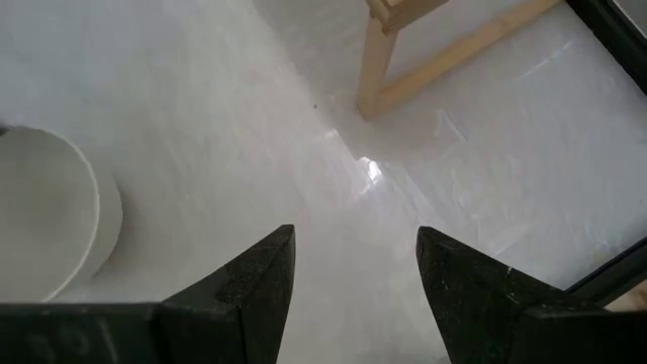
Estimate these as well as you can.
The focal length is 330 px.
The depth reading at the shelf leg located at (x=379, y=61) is 0.235 m.
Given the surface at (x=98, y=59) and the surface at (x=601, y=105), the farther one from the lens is the surface at (x=98, y=59).
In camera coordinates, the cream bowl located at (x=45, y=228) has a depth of 0.322 m.
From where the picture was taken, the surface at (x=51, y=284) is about 0.297 m away.
